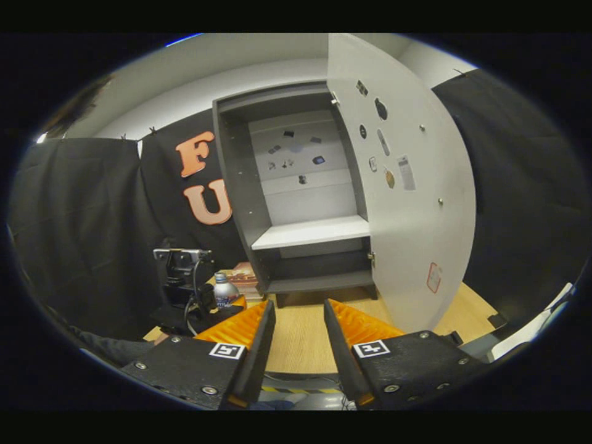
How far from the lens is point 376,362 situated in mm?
61

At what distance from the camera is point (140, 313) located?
796mm

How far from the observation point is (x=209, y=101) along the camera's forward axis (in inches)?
34.21

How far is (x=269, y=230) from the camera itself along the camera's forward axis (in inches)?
34.04

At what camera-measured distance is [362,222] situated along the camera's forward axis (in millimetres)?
763
